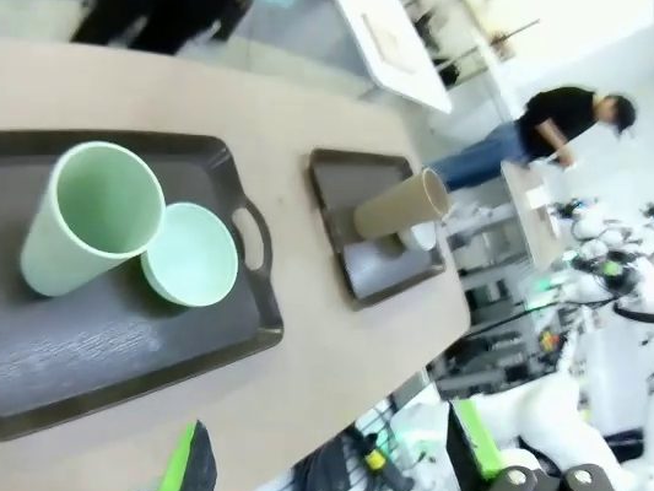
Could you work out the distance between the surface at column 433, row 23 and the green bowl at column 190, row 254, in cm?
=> My estimate is 428.7 cm.
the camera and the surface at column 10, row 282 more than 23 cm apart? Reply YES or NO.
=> YES
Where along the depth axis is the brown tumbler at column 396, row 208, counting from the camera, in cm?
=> It's 74.1 cm away.
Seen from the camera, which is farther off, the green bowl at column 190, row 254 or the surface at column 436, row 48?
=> It's the surface at column 436, row 48.
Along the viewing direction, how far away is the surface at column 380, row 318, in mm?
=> I'd say 786 mm.
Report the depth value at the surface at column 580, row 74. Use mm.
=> Maybe 3694 mm.
